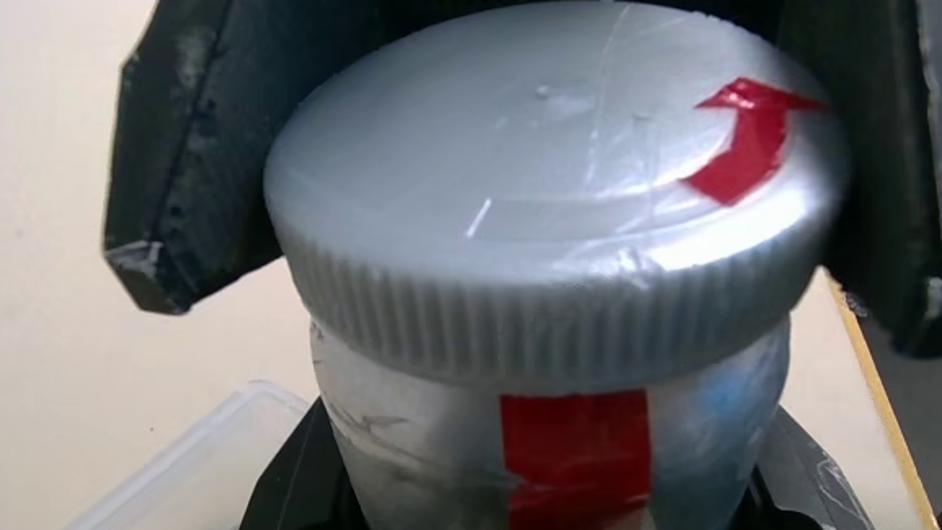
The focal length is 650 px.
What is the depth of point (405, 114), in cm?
6.4
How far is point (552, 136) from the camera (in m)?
0.059
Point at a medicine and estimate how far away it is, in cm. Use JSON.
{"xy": [554, 214], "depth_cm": 5.3}
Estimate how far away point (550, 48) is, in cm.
6.9
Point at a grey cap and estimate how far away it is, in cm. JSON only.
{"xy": [578, 194], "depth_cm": 5.4}
